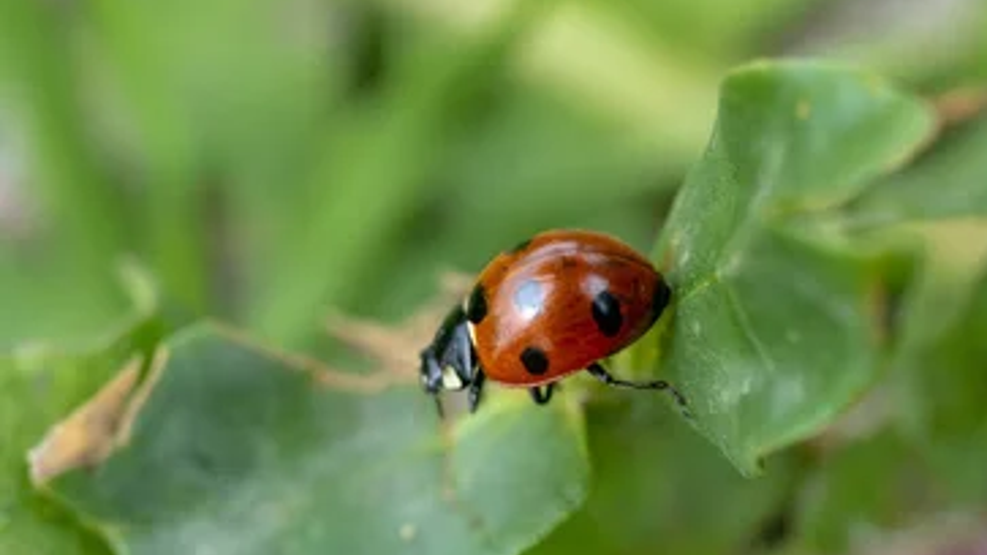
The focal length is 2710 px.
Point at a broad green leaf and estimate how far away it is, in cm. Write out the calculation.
Pixel: (303, 512)
Endpoints: (85, 518), (585, 474)
Span in the image = √((585 - 85)² + (518 - 474)²) = 502 px
Real span ≈ 1.4 cm
Depth = focal length · real span / span in the image = 2710 · 1.4 / 502 = 7.6 cm
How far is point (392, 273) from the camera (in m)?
0.114
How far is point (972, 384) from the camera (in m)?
0.091
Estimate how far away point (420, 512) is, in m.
0.076
